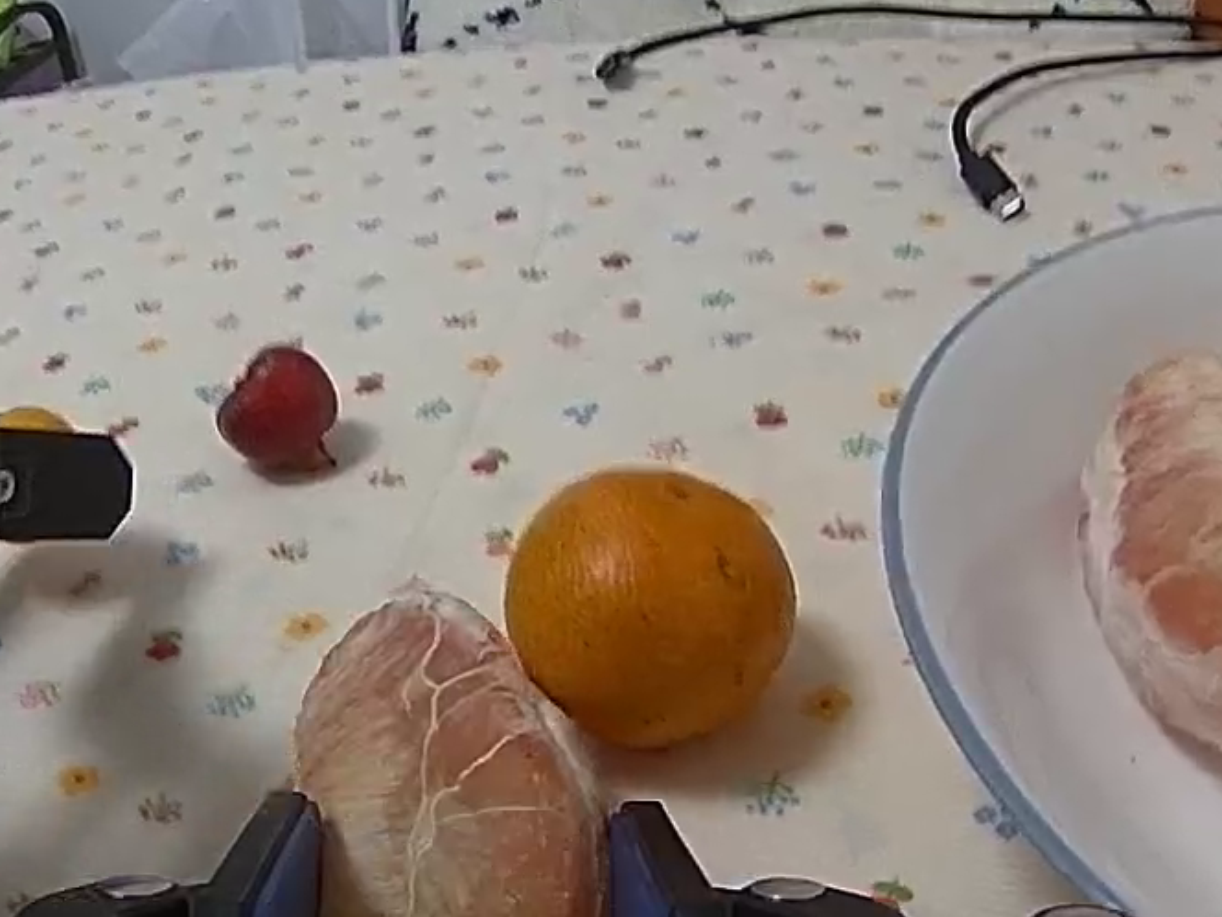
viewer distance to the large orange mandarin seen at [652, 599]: 18.0 cm
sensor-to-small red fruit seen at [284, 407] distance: 26.7 cm
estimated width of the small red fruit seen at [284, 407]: 2.3 cm
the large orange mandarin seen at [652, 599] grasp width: 4.0 cm
